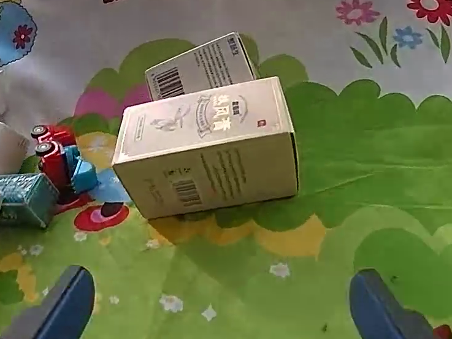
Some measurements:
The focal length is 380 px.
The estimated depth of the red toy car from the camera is 0.252 m.
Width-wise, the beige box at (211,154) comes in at 0.067 m.
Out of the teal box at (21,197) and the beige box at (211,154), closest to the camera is the beige box.
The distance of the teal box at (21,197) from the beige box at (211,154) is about 0.139 m.
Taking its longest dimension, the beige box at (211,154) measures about 0.096 m.
